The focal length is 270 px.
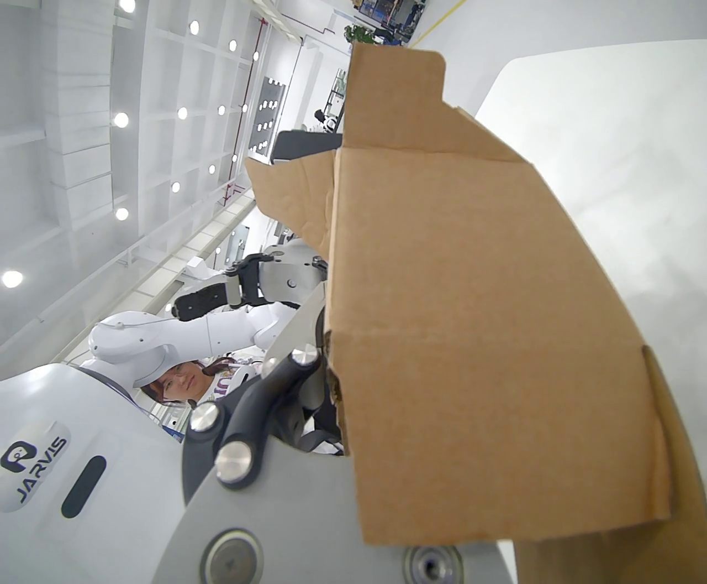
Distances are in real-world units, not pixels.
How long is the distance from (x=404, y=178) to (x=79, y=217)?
18.366 feet

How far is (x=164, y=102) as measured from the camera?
433.6cm

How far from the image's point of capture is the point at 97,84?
3377 mm

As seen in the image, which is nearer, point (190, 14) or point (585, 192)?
point (585, 192)

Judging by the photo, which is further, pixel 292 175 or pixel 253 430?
pixel 292 175

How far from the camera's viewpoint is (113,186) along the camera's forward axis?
432.3cm

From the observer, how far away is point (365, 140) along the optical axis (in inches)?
3.92

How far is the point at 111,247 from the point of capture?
14.255ft

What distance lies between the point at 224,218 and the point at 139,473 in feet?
22.740

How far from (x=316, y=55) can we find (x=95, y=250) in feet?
19.526

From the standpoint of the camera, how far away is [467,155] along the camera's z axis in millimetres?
99

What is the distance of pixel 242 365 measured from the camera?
984mm

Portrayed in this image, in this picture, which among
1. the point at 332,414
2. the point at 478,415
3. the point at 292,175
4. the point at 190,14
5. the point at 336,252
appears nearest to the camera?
the point at 478,415

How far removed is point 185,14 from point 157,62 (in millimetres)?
965

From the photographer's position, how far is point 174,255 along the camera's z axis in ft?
18.604

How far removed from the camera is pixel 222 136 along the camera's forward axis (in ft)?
19.709

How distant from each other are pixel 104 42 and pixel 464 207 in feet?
18.147

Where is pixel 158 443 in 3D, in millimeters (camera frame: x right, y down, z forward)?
(-285, 252, 370)

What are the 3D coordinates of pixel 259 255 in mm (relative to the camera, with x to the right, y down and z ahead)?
(-76, -18, 225)

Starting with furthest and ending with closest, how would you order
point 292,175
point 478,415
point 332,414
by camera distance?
point 332,414, point 292,175, point 478,415

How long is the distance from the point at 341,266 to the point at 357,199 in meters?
0.028

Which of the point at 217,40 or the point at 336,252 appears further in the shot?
the point at 217,40

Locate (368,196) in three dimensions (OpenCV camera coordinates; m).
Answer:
(0.007, -0.026, 0.086)
